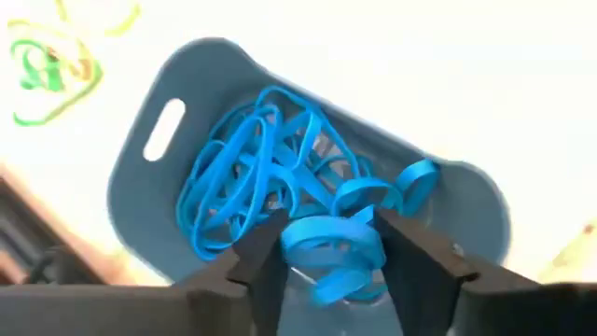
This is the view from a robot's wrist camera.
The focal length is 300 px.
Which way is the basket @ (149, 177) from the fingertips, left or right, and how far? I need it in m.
It comes to 0.086 m left.
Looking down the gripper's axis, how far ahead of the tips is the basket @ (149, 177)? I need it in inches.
Something like 1.7 in.
